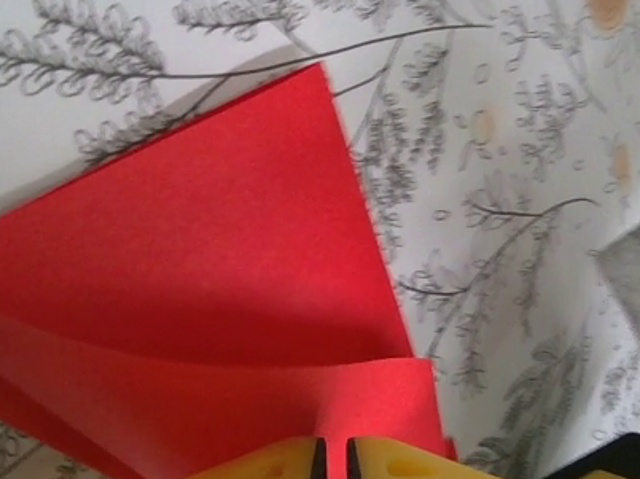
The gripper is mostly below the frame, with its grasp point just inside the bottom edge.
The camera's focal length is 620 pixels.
the creased red paper sheet located at 190,299 offset above or below gripper aim (wrist camera): up 2.0 centimeters
the creased red paper sheet located at 190,299 approach depth from fingertips: 1.5 centimeters
left or right from the jaws to the creased red paper sheet located at 190,299: left
